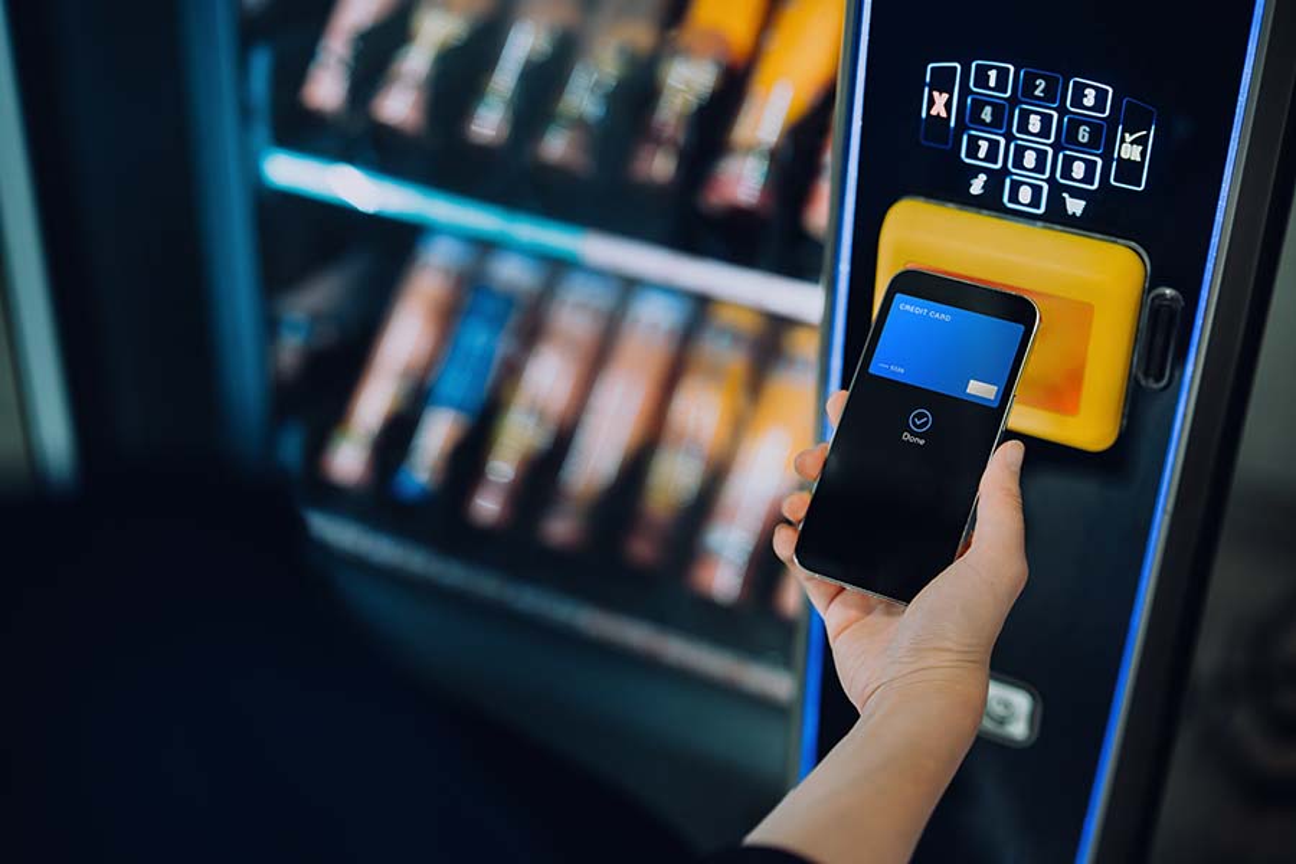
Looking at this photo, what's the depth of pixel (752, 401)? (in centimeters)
151.9 centimeters.
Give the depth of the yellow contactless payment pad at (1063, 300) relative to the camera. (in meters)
0.920 meters.
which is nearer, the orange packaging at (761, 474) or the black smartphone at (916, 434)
The black smartphone.
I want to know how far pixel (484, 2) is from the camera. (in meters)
1.486 meters.
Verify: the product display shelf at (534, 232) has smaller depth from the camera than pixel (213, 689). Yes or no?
No.
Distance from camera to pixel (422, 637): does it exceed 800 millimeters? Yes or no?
Yes.
